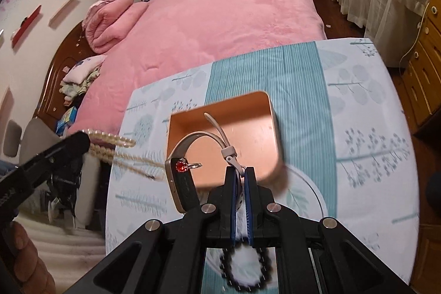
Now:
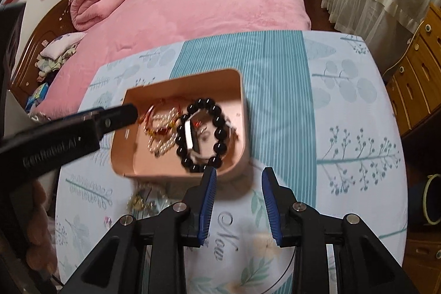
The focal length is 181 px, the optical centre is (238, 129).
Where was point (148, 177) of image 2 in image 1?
[202, 186]
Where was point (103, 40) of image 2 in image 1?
[127, 61]
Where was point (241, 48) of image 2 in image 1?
[264, 65]
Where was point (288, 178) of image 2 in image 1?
[314, 176]
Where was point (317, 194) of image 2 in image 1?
[338, 188]
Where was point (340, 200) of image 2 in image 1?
[358, 192]
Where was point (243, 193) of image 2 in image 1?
[279, 191]
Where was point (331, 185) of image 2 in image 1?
[349, 180]
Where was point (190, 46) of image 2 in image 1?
[219, 67]
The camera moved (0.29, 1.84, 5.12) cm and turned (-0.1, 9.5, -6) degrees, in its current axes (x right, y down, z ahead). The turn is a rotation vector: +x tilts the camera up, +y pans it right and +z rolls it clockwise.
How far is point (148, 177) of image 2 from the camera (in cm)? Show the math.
Same point in image 1: (202, 186)
Lens distortion: too large to triangulate
Depth ≈ 17.8 cm
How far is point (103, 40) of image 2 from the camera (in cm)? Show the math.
Same point in image 1: (127, 61)
Lens distortion: too large to triangulate
Depth ≈ 76.5 cm
